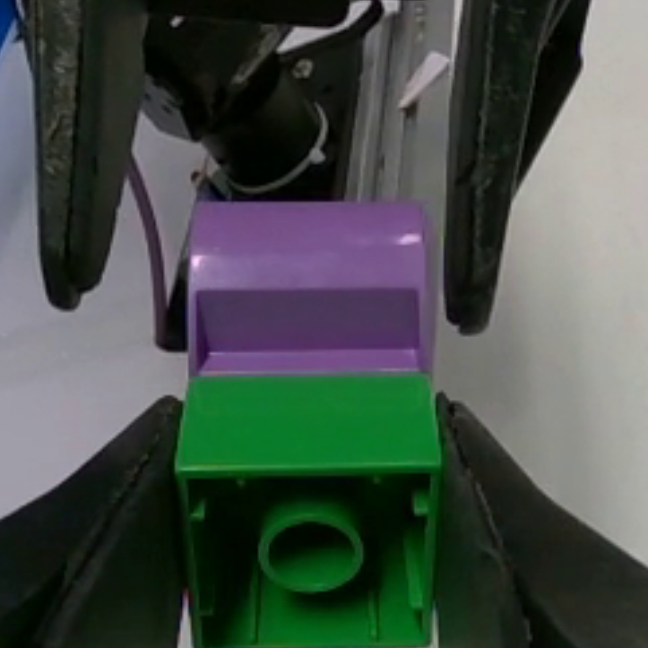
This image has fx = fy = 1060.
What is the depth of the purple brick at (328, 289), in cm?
13.7
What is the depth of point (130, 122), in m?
0.167
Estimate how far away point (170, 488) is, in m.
0.120
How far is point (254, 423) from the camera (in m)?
0.128
